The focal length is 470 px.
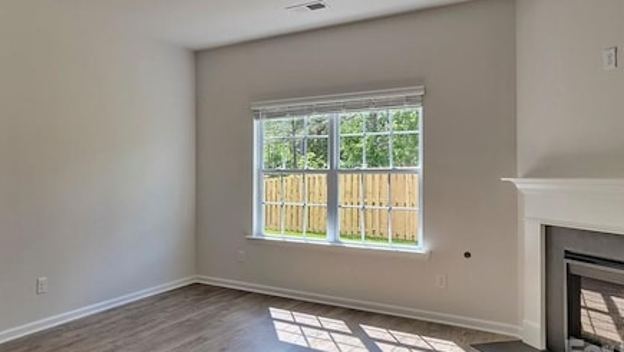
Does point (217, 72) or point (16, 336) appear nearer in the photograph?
point (16, 336)

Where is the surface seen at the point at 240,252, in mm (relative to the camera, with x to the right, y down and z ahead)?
(-792, 825, 5094)

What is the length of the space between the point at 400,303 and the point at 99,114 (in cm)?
320

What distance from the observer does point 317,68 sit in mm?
4632

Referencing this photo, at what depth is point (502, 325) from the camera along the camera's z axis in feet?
12.9

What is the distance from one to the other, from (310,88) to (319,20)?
645 mm

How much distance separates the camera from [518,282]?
389 cm

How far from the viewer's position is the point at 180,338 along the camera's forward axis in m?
3.56

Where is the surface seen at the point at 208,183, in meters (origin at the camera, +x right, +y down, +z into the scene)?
(-1.18, 0.08, 5.27)

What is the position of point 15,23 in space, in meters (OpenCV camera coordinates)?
(-2.28, -1.17, 3.35)

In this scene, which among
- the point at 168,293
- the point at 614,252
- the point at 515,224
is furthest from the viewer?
the point at 168,293

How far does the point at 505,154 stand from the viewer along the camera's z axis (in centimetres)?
392

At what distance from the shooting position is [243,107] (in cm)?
504

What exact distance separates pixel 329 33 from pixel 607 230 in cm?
276

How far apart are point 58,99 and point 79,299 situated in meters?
1.74

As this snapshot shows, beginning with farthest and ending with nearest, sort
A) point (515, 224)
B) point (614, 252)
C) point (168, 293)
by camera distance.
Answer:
1. point (168, 293)
2. point (515, 224)
3. point (614, 252)

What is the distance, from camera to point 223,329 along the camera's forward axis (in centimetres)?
379

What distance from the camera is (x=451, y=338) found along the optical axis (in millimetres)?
3787

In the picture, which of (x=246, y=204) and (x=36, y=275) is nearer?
(x=36, y=275)

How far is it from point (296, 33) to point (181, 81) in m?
1.40

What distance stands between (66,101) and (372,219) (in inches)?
115

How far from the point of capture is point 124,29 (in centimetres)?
434

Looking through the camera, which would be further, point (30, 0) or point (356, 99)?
point (356, 99)
